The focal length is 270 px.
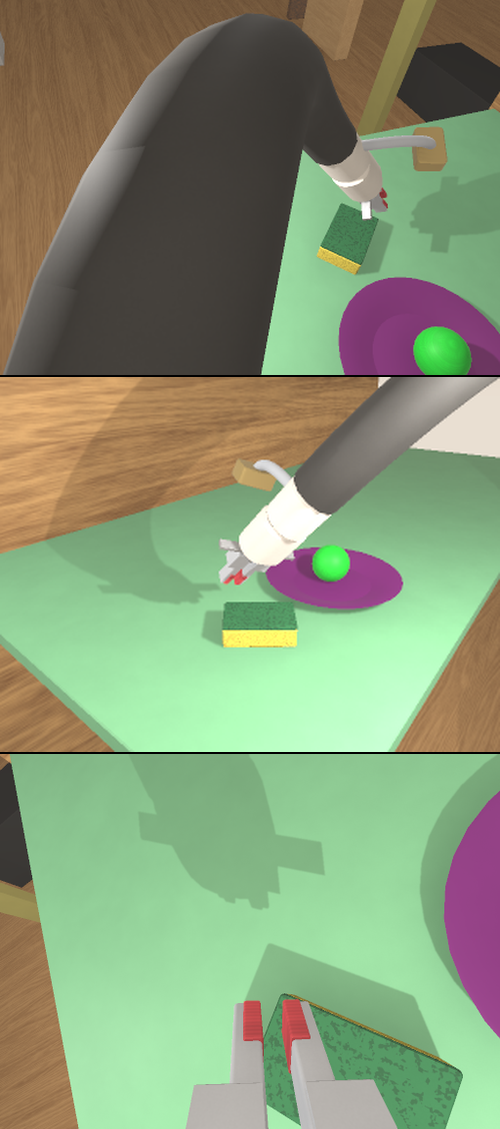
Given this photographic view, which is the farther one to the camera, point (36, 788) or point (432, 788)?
point (36, 788)

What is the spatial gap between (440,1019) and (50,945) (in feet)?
1.263

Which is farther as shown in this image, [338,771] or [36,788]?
[36,788]

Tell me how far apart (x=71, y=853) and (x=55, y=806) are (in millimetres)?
94

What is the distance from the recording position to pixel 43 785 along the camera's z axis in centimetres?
38.9

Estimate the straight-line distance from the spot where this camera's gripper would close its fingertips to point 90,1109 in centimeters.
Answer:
23.1

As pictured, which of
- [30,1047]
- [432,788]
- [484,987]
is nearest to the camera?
[484,987]

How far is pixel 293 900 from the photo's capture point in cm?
22.6

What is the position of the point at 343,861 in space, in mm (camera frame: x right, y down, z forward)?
(76, -65, 219)

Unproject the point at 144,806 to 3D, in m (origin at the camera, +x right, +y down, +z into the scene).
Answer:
(-0.122, -0.155, 0.310)

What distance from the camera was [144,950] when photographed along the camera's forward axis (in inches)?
10.53

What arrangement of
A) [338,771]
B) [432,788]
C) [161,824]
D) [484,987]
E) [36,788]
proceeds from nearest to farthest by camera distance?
[484,987] < [432,788] < [338,771] < [161,824] < [36,788]

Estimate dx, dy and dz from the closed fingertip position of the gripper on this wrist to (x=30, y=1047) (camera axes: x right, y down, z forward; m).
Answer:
(-1.253, 0.561, 1.394)

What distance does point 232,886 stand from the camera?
0.815ft

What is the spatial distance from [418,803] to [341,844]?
0.063 meters

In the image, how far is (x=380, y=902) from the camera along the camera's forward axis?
0.203m

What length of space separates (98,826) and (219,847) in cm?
17.8

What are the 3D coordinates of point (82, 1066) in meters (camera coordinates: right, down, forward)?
(-0.163, 0.121, 0.264)

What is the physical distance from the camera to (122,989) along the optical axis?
26.7 cm

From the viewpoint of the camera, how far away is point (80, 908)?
0.311m

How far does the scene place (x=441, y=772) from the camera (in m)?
0.207

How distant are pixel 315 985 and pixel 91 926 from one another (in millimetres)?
249

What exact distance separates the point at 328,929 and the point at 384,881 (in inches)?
2.14

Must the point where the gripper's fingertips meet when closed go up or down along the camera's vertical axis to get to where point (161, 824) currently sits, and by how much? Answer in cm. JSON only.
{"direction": "up", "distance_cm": 16.5}

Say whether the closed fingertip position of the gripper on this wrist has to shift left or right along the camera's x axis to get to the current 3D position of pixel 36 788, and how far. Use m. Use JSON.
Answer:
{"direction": "left", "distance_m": 0.322}

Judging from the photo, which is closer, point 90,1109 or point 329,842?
point 329,842

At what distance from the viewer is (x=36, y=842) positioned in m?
0.366
